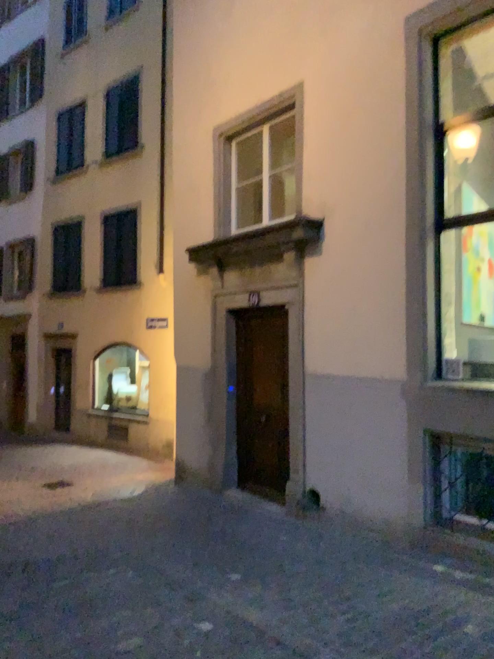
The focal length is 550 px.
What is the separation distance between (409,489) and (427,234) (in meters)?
2.19

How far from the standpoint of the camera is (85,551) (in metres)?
4.52

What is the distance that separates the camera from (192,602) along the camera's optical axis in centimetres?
349

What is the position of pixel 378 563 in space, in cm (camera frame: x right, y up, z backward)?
(98, -179, -404)

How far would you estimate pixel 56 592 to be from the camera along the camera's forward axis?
3.70m

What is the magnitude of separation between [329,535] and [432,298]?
87.1 inches

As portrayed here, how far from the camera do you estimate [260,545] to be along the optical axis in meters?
4.50

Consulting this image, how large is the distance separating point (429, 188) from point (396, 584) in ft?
10.2

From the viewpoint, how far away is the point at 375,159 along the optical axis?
4949 millimetres

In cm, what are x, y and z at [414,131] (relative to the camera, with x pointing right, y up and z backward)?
(144, 163, -467)

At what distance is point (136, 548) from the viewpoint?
14.9 feet

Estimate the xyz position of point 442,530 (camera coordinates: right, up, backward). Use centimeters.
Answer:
(162, -171, -449)

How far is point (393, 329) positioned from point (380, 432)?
0.93 m

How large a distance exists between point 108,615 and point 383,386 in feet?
9.32

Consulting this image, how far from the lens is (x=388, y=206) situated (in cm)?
489

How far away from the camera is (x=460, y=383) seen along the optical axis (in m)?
4.48

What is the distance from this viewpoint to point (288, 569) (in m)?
4.00
